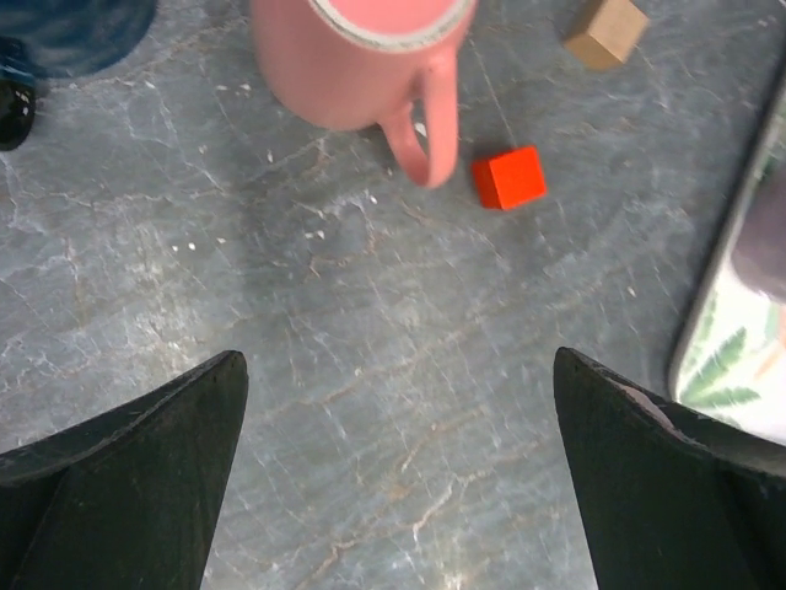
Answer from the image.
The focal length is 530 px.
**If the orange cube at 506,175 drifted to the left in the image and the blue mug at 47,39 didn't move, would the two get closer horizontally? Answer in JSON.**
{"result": "yes"}

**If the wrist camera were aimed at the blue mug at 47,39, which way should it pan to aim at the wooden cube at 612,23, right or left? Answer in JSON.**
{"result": "right"}

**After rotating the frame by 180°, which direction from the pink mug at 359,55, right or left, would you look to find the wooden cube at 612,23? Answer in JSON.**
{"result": "left"}

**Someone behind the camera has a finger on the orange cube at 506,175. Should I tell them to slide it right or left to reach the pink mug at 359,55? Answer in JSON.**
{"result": "left"}

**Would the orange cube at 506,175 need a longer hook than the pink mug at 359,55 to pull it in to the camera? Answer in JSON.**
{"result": "yes"}

